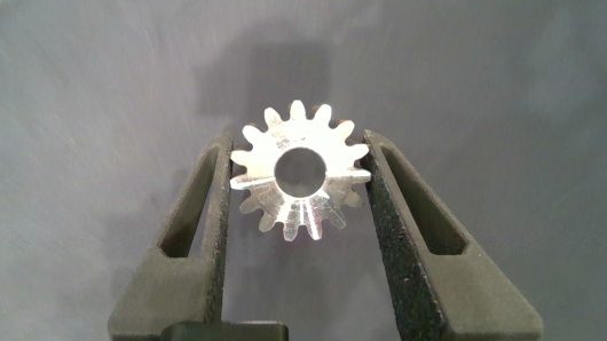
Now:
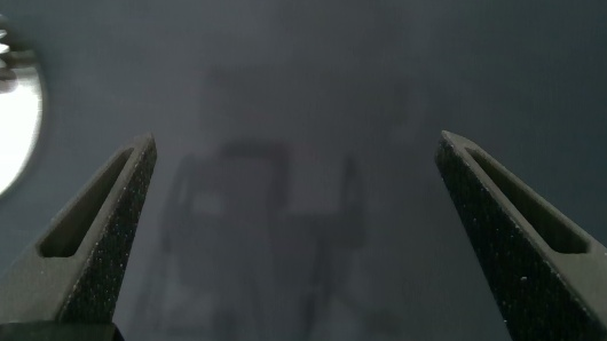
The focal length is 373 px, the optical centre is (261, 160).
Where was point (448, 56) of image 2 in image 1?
out of view
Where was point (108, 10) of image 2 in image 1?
out of view
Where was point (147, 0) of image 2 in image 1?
out of view
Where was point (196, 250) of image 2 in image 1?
hidden
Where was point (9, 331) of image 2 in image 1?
on the gripper
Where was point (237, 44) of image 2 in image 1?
out of view
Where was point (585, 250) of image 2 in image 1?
on the gripper
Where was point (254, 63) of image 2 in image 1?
out of view
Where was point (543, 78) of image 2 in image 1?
out of view
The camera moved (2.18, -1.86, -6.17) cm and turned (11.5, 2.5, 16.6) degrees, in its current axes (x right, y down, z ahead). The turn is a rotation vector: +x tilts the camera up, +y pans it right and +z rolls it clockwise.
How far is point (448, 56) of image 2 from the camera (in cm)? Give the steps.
Match in image 1: out of view, so can't triangulate
Depth: about 24.1 cm
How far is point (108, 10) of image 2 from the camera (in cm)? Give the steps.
Match in image 1: out of view, so can't triangulate
Depth: about 22.8 cm
